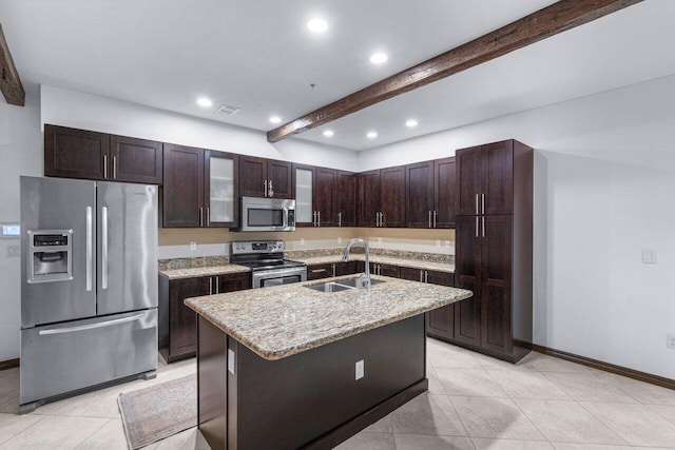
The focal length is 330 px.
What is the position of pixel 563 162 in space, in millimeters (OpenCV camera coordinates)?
(2490, -685, 3617)

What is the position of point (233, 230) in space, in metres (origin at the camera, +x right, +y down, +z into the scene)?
(-1.41, 0.07, 4.45)

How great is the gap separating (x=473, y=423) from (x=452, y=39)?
9.23ft

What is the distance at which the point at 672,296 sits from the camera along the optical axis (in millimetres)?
2980

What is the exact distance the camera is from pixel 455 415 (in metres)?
2.54

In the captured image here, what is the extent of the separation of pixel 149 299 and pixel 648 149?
16.2 ft

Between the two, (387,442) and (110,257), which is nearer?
(387,442)

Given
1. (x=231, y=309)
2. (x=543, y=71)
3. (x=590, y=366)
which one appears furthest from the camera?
(x=590, y=366)

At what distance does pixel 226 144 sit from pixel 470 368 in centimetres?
394

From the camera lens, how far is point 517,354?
3.48m

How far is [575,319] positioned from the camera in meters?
3.52

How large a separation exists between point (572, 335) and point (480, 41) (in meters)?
3.16

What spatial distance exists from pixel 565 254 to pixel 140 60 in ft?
14.8

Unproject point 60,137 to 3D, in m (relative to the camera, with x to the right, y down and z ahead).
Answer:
(-2.63, -0.83, 3.12)

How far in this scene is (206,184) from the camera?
402 centimetres

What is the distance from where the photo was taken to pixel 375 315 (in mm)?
1937

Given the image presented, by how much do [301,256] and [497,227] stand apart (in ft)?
9.65

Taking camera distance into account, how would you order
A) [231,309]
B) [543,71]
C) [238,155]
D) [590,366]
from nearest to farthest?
[231,309]
[543,71]
[590,366]
[238,155]

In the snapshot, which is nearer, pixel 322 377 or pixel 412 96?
pixel 322 377

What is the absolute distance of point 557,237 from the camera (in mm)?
3660

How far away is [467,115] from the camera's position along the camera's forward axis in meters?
4.03

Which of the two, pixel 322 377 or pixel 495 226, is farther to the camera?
pixel 495 226

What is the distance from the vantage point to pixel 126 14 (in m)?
2.10
